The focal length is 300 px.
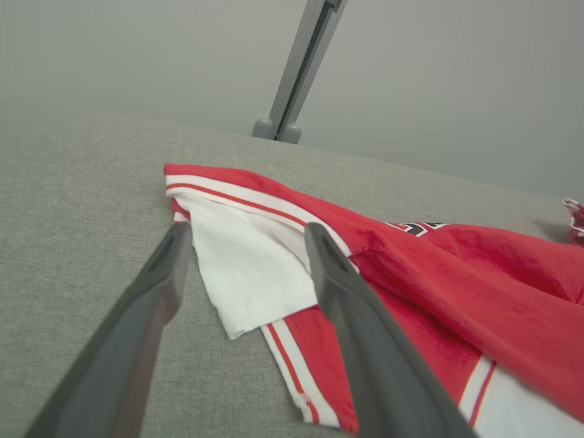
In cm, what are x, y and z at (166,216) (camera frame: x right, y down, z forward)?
(-9.8, -0.2, 22.6)

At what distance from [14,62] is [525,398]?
84.5cm

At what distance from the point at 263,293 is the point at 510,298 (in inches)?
7.72

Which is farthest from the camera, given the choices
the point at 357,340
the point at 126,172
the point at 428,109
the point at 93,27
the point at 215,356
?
the point at 428,109

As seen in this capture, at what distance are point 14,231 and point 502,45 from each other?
82.9cm

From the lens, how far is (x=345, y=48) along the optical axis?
1.881 feet

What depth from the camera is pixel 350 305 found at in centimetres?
7.5

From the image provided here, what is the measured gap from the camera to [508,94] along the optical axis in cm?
70.1

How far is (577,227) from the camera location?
0.39 metres

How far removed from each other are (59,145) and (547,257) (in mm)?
448

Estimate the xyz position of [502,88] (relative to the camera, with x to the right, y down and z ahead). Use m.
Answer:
(0.463, -0.289, 0.687)

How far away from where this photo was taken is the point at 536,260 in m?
0.28

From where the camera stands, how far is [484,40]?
0.60m

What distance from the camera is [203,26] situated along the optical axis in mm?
503

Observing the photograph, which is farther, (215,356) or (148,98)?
(148,98)

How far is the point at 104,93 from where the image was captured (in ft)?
1.82

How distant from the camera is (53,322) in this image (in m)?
0.15

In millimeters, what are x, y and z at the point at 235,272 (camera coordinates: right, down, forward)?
(-38, 36, 198)

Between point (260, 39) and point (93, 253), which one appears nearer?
point (93, 253)

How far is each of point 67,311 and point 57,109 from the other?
9.74 inches

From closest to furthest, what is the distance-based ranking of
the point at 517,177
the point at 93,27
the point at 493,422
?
the point at 493,422
the point at 93,27
the point at 517,177

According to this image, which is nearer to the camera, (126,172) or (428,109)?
(126,172)

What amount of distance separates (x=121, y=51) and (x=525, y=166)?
104.7 centimetres
